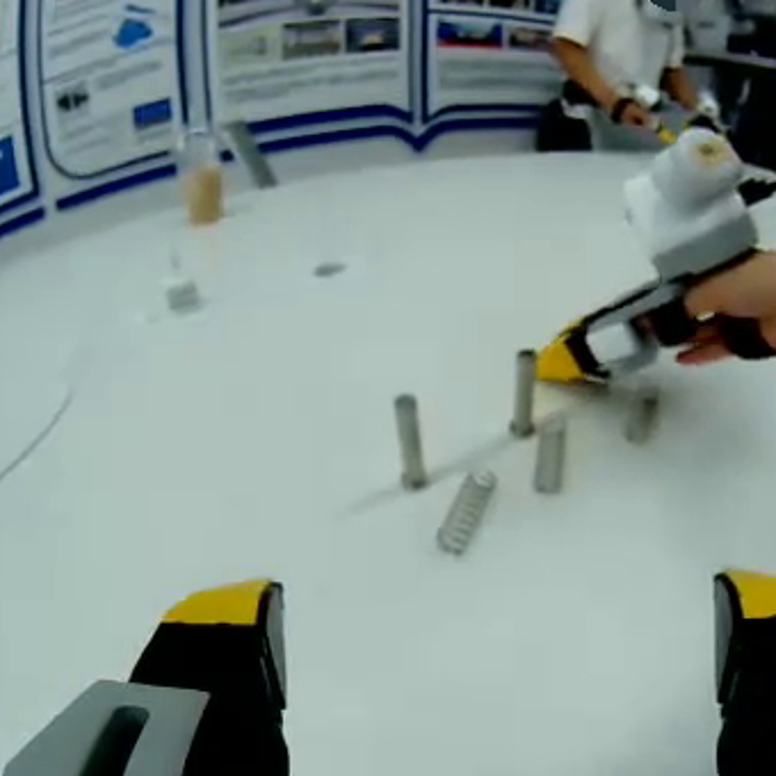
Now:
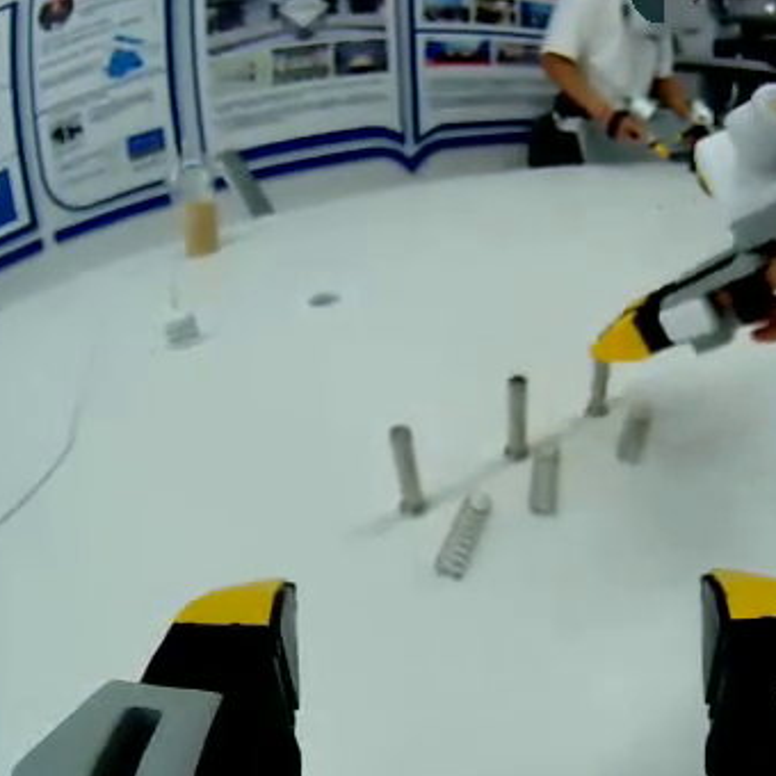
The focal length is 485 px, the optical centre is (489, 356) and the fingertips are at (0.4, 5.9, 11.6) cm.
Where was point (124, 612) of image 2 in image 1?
[114, 592]
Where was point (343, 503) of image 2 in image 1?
[340, 478]
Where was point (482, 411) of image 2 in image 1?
[489, 384]
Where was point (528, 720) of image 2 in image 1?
[528, 705]
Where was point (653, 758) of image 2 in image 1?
[654, 747]
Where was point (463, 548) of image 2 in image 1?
[465, 525]
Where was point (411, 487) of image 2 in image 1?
[414, 460]
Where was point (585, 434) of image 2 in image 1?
[592, 413]
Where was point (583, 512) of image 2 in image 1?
[588, 492]
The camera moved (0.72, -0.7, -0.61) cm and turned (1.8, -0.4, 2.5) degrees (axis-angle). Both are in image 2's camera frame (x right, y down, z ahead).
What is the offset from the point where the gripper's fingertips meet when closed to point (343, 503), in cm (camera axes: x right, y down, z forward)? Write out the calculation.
Same point in image 1: (340, 478)
Lens distortion: small
Without the rotation = (340, 478) rotated by (-1.8, 0.4, -2.5) degrees = (348, 500)
Shift in x = 348 - 343 = 5 px, too small to triangulate
Estimated depth: about 27.7 cm
Right of the camera: about -8.9 cm
Down from the camera: about 8.9 cm
Offset = (right, down, depth) - fingertips = (-8.9, 8.9, 27.7) - (0.4, 5.9, 11.6) = (-9.3, 3.0, 16.1) cm
Between the fingers? no
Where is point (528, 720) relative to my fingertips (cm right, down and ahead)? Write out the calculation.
Same point in image 1: (528, 705)
Lens distortion: too large to triangulate
Estimated depth: about 16.2 cm
Right of the camera: about 1.6 cm
Down from the camera: about 15.3 cm
Offset = (right, down, depth) - fingertips = (1.6, 15.3, 16.2) - (0.4, 5.9, 11.6) = (1.2, 9.4, 4.6) cm
Between the fingers? no
